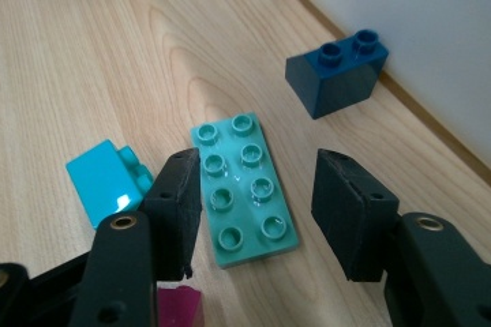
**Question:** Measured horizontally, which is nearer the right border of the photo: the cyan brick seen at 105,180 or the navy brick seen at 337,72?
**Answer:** the navy brick

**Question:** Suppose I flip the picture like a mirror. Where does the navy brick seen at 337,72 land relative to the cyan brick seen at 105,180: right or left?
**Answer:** left

